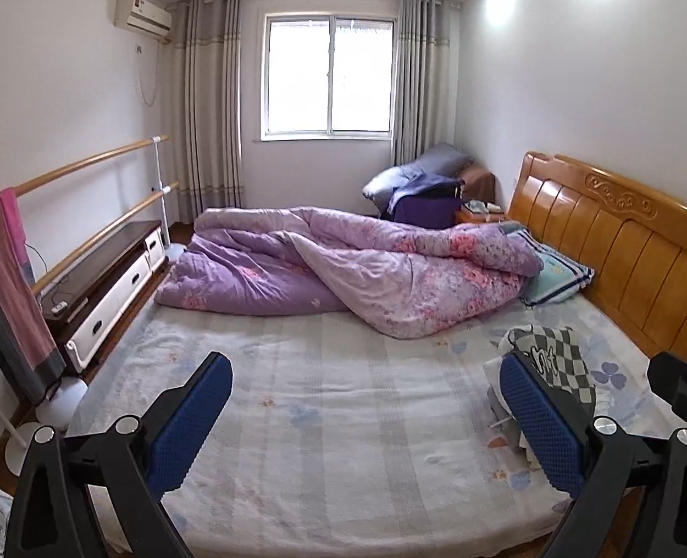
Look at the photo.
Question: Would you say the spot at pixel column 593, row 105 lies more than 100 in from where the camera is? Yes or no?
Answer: no

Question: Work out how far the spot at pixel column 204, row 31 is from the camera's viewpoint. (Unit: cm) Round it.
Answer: 247 cm

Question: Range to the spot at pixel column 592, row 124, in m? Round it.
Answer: 1.26 m

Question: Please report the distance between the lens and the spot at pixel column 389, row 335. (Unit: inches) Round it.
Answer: 46 in

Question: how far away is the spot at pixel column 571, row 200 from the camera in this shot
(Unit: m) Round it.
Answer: 1.43 m

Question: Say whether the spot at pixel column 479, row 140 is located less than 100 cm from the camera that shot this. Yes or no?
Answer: no

